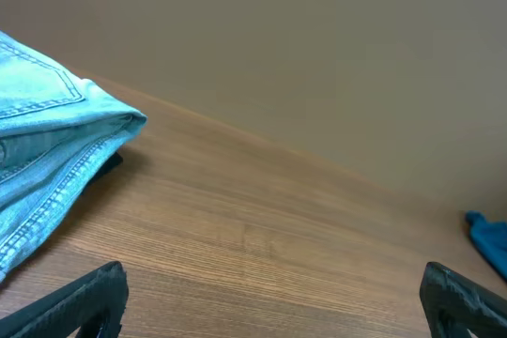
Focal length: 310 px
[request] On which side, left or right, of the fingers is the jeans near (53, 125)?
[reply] left
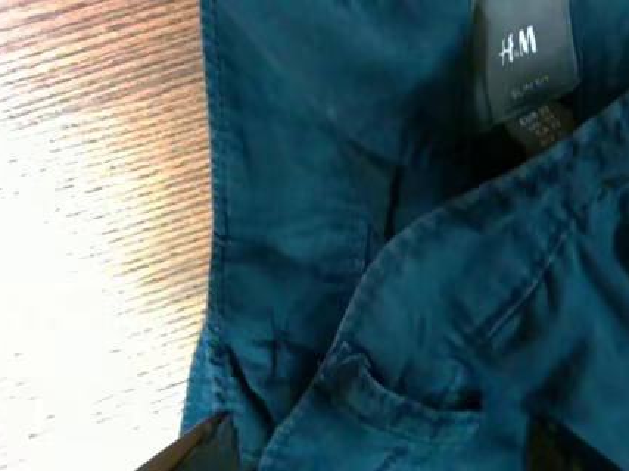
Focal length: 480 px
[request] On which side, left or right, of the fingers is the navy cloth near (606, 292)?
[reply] right
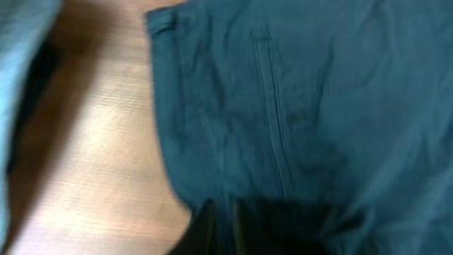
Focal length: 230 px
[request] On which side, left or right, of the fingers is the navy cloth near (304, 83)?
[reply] right
